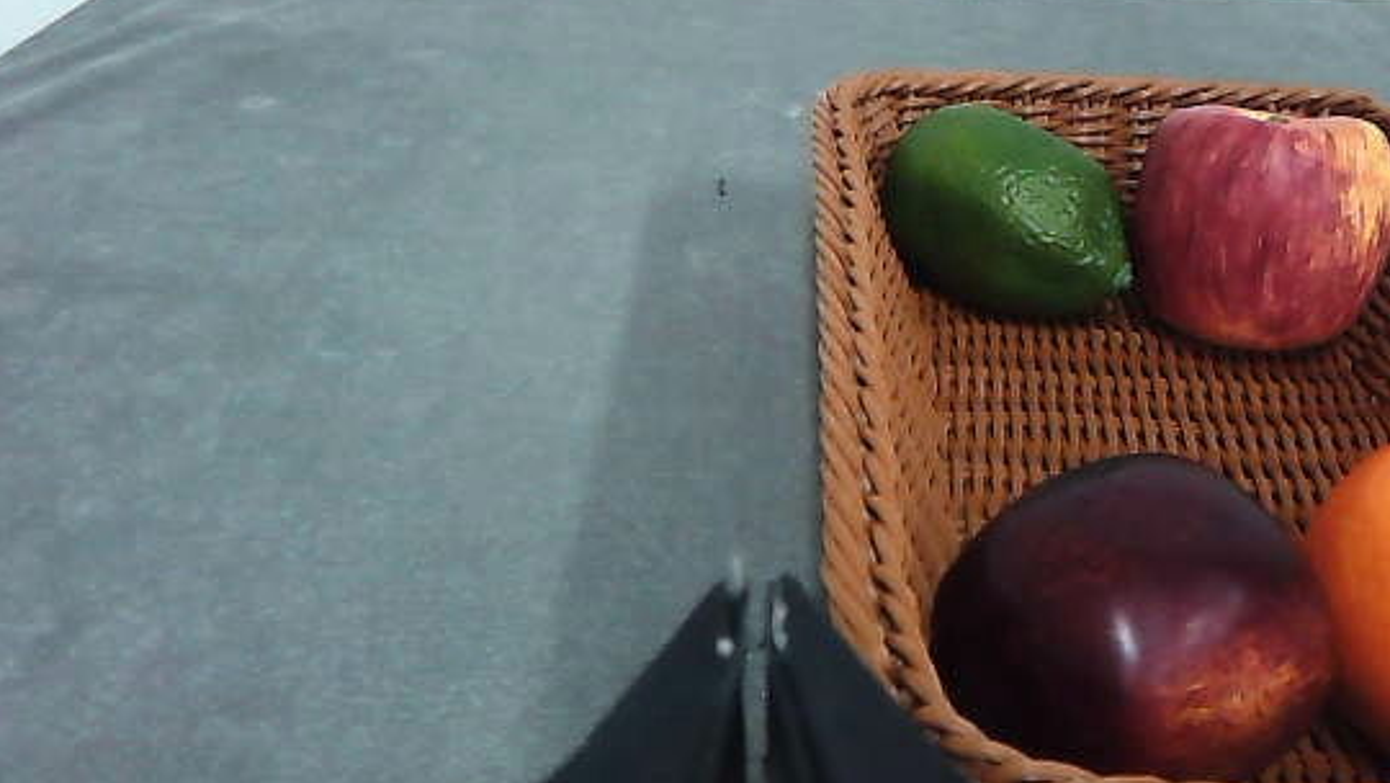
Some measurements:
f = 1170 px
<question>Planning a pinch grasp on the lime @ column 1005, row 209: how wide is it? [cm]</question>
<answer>Looks like 5.8 centimeters.</answer>
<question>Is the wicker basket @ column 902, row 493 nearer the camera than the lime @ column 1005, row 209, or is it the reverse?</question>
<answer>The wicker basket is the nearer one.</answer>
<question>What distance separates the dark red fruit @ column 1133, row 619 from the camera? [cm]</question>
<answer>Estimated at 19.4 centimeters.</answer>
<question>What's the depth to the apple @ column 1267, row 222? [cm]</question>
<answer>Around 32.1 centimeters.</answer>
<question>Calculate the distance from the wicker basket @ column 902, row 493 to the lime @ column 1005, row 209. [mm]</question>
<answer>roughly 141 millimeters</answer>
